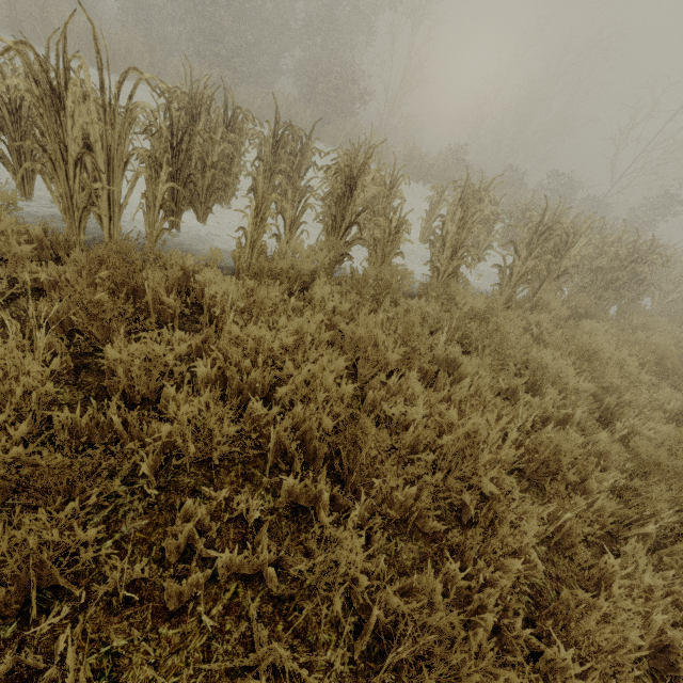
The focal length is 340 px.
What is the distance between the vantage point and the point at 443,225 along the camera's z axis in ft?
23.0

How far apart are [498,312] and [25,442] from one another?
5377 mm

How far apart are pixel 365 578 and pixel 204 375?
68.5 inches

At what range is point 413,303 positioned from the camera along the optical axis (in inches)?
186

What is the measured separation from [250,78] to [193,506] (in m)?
27.8

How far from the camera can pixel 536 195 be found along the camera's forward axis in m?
19.2

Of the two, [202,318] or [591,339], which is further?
[591,339]

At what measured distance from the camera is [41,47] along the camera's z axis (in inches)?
632

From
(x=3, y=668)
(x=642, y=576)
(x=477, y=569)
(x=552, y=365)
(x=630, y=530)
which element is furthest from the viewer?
(x=552, y=365)

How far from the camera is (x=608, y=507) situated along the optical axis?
2.81m

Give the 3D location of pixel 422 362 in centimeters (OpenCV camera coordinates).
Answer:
(88, 23, 371)

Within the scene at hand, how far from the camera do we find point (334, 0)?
20312 mm

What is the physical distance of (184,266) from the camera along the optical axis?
370cm

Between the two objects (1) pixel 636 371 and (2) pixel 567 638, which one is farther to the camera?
(1) pixel 636 371

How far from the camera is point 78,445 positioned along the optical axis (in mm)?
2094

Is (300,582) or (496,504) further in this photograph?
(496,504)

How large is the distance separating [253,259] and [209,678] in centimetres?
356

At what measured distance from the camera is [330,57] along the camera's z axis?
21.3 metres

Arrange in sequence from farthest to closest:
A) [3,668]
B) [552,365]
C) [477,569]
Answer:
1. [552,365]
2. [477,569]
3. [3,668]

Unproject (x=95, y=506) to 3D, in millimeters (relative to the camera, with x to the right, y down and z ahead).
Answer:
(-1344, 901, 1865)

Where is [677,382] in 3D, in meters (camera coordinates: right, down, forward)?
(5.64, 0.69, 5.74)

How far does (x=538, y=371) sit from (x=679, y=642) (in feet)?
8.82

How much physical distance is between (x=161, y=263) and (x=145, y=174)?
117cm
